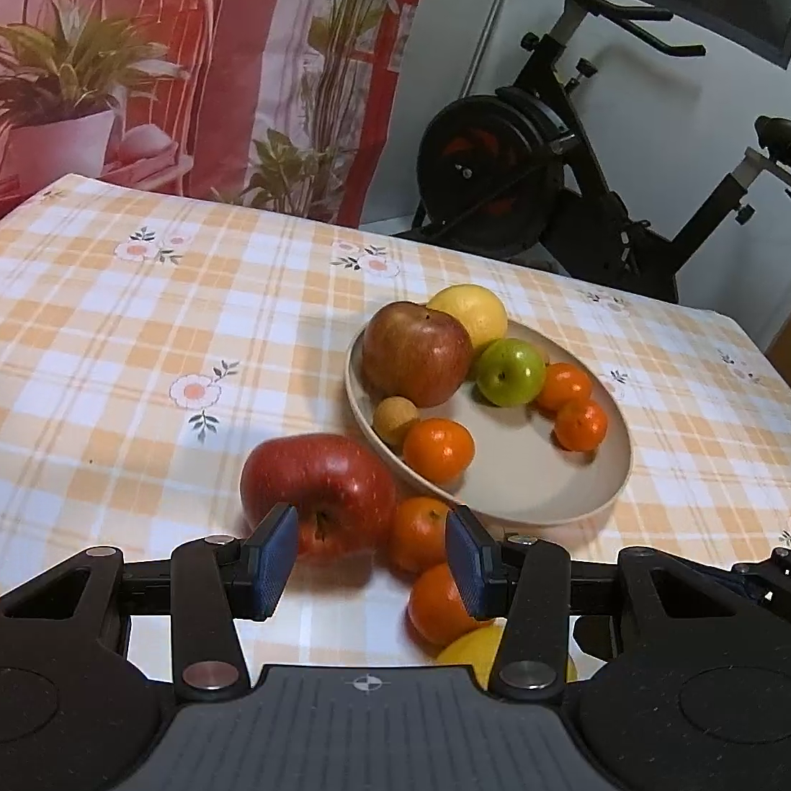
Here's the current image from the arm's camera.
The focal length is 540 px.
**Question:** Now find how far the green apple at (511,372) is from the exercise bike at (596,176). Reply in plain English.
**Answer:** It comes to 110.3 cm.

**Question:** Before I do anything, I need to know how wide the red apple at (416,354) is. Reply in plain English.
**Answer:** 6.6 cm, roughly.

**Question:** Between the beige plate at (532,500) and the red apple at (416,354), what's the distance? Reply in plain English.
**Answer:** About 11.0 cm, straight-line.

**Question:** In this picture, how far from the camera is the beige plate at (532,500)? Reply in plain English.
**Answer:** Its depth is about 30.3 cm.

